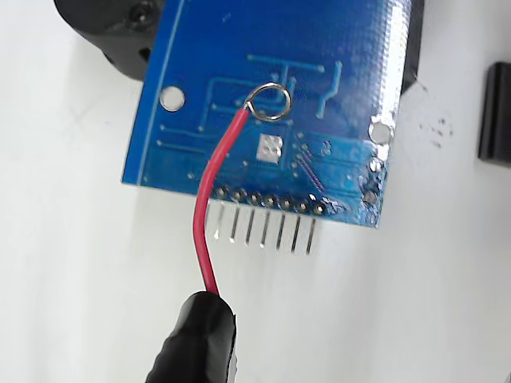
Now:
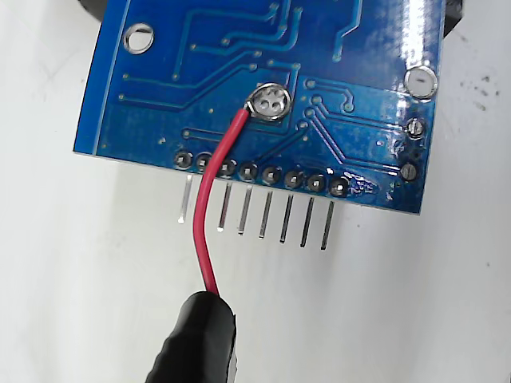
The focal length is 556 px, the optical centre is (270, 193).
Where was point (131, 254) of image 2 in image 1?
[150, 267]
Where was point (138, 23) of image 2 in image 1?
[172, 87]
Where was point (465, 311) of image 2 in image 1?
[426, 312]
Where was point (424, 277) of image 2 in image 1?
[390, 284]
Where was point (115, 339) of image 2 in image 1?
[136, 338]
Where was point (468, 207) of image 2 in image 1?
[426, 227]
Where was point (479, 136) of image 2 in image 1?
[435, 169]
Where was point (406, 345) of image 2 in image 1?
[377, 339]
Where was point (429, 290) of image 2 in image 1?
[395, 295]
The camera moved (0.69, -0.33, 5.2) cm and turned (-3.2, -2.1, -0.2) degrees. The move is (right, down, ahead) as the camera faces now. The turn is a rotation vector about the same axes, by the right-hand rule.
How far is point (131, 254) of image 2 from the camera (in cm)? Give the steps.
Same point in image 1: (150, 267)
Lens distortion: too large to triangulate
Depth ≈ 21.8 cm
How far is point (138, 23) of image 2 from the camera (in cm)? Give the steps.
Same point in image 1: (172, 87)
Lens distortion: too large to triangulate
Depth ≈ 13.6 cm
